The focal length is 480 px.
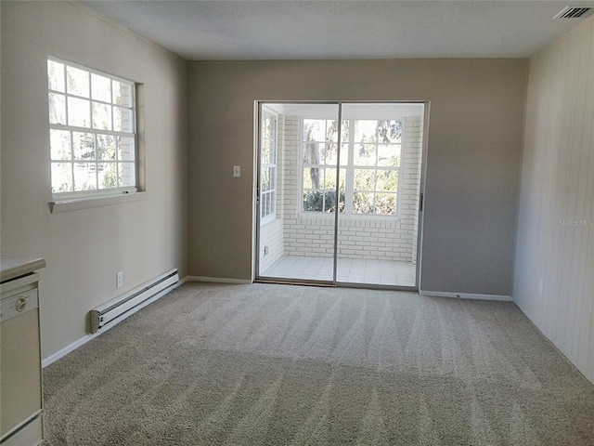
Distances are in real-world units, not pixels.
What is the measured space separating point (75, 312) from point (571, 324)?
347 cm

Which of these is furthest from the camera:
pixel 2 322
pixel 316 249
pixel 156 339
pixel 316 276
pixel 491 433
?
pixel 316 249

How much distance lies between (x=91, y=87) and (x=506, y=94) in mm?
3730

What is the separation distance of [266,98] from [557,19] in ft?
8.95

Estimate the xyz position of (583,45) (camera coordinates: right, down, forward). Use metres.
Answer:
(2.00, -1.24, 3.36)

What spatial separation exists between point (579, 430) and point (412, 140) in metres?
4.76

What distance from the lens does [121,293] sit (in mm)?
4016

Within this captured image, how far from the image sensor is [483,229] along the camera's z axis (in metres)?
4.83

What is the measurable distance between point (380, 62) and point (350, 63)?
0.97ft

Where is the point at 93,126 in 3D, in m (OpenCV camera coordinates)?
(-1.54, -0.72, 3.63)

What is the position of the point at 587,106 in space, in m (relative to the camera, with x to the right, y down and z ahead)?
(1.96, -0.79, 3.25)

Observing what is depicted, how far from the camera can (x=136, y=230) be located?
421 cm

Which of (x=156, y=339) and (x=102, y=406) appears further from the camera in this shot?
(x=156, y=339)

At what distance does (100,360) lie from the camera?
3.17 m

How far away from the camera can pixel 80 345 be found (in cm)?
341

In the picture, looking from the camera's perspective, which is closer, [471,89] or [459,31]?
[459,31]

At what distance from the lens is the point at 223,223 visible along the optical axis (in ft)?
17.4

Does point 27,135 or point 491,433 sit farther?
point 27,135

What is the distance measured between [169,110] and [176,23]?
1.20m

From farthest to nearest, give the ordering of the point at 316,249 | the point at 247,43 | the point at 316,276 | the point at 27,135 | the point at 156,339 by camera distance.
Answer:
1. the point at 316,249
2. the point at 316,276
3. the point at 247,43
4. the point at 156,339
5. the point at 27,135

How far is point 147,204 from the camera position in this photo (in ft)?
14.3

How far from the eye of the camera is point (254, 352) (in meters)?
3.36

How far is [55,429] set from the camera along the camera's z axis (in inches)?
93.0
